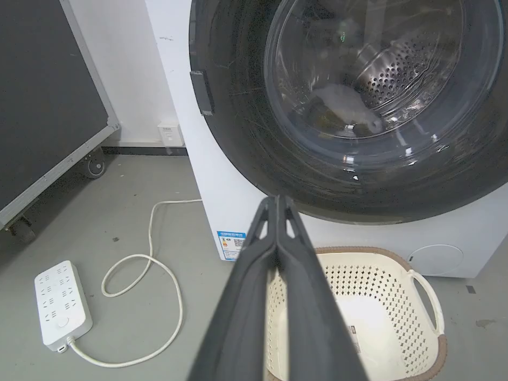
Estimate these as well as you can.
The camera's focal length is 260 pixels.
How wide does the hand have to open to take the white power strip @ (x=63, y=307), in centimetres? I'd estimate 11.3 cm.
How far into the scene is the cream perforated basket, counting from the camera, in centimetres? The camera is 50.8 cm from the cream perforated basket.
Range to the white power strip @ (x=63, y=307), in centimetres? 60.2 cm, roughly.
